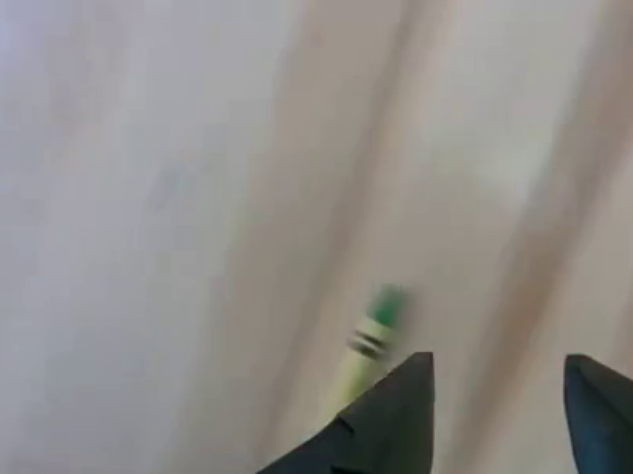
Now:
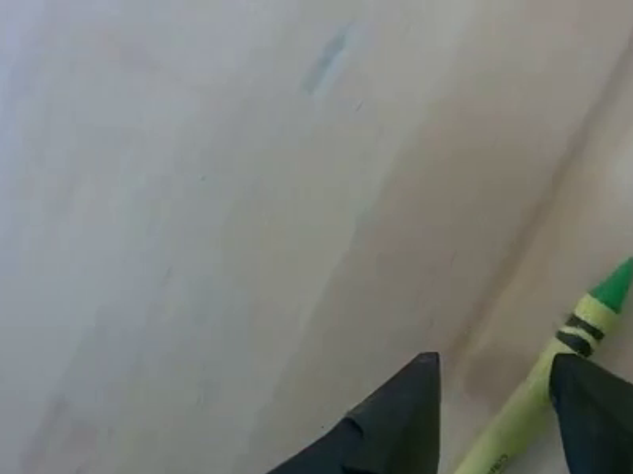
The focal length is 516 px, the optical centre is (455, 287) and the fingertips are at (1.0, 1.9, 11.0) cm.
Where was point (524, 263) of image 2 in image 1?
[321, 304]
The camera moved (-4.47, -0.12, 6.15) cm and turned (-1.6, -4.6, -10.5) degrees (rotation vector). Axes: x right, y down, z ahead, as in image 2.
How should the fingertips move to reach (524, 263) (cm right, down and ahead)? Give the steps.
In image 1: (321, 304)
Lens distortion: small
Corrected for the turn = (321, 304) rotated by (1.6, 4.6, 10.5) degrees = (365, 269)
Disparity in x = 365 − 524 = -159 px
Pixels from centre = 365 − 455 = -90 px
Depth = (focal length × move right − pixels from centre × move ahead) ÷ disparity = (516 × (-4.47) − (-90) × 6.15) ÷ (-159) = (-2306.52 − (-553.5)) ÷ (-159) = -1753.02 ÷ (-159) = 11.0 cm
Right of the camera = (x − centre x) × depth ÷ focal length = (524 − 455) × 11.0 ÷ 516 = 1.5 cm
Down from the camera = (y − centre y) × depth ÷ focal length = (263 − 287) × 11.0 ÷ 516 = -0.5 cm
From the fingertips = (right, down, depth) − fingertips = (1.5, -0.5, 11.0) − (1.0, 1.9, 11.0) = (0.5, -2.4, 0.0) cm
Would the fingertips close on that exact spot? no
